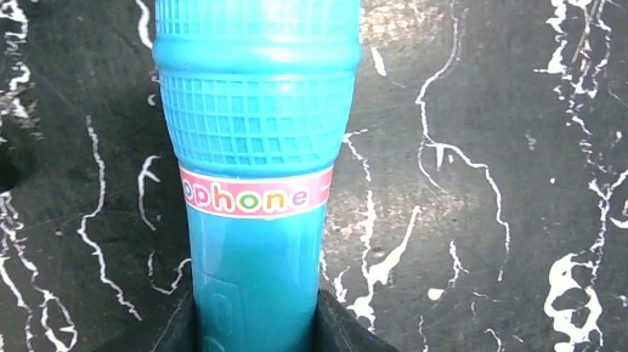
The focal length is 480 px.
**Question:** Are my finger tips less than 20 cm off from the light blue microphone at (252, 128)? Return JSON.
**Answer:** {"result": true}

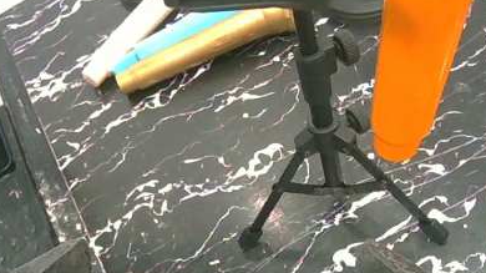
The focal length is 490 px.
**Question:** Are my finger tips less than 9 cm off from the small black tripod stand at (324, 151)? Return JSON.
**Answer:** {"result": false}

